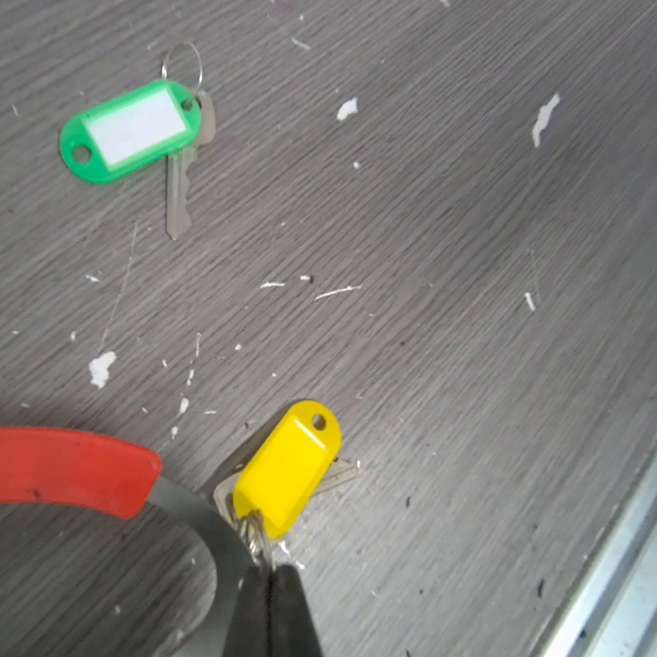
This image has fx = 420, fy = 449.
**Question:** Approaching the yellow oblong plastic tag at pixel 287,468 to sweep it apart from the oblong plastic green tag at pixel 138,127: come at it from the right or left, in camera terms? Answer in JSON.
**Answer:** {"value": "left"}

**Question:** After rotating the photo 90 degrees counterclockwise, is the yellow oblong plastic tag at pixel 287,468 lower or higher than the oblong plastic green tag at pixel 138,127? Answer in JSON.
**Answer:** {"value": "higher"}

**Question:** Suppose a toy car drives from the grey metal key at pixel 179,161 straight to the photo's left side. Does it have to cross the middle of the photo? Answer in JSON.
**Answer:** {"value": "no"}

